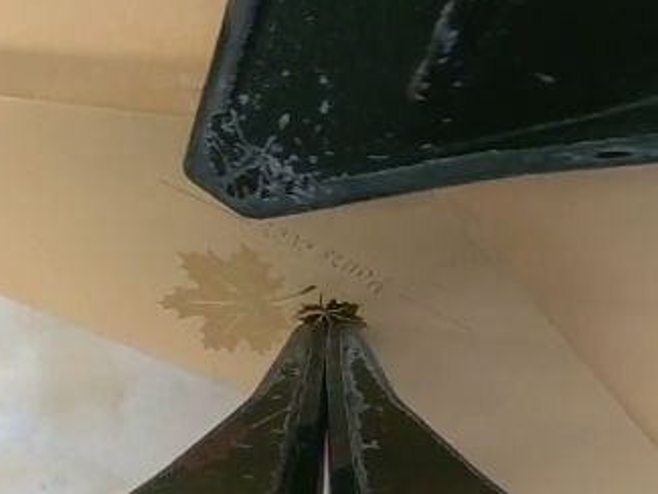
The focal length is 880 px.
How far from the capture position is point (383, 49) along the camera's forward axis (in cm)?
9.1

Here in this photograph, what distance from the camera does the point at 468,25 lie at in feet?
0.279

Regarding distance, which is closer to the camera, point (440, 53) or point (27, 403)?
point (440, 53)

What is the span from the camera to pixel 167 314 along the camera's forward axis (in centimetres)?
15.5

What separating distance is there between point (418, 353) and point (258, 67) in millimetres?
82

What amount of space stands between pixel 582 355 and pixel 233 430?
10.0 centimetres

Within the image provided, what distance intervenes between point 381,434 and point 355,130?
3.4 cm

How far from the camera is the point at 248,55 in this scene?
3.91 inches

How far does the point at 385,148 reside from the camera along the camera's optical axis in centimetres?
9.8

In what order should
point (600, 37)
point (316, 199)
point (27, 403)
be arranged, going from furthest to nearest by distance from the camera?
1. point (27, 403)
2. point (316, 199)
3. point (600, 37)

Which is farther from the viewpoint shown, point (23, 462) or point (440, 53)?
point (23, 462)

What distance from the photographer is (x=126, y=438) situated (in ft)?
0.518

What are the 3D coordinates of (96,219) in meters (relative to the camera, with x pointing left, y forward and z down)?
(0.039, 0.149, -0.005)

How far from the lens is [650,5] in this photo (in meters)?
0.077

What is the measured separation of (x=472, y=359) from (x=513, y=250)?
2.3 centimetres

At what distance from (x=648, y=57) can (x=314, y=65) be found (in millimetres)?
35

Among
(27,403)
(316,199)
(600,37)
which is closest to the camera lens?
(600,37)

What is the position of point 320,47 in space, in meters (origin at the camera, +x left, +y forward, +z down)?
(0.001, 0.095, -0.022)

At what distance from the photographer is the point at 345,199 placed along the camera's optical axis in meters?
0.105

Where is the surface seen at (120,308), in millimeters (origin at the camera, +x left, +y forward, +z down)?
(36, 154, 11)

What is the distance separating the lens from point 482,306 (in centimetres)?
16.9

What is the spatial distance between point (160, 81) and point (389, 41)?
6.9cm
